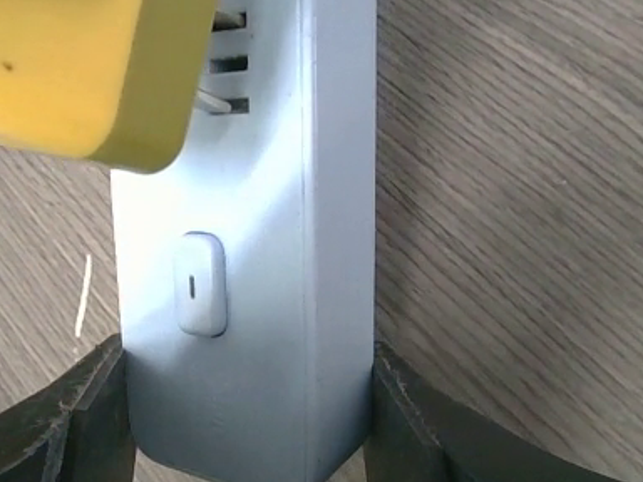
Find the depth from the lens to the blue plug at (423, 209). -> There isn't a blue plug in this view.
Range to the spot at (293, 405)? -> 4.4 inches
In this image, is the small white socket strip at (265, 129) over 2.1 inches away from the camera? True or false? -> True
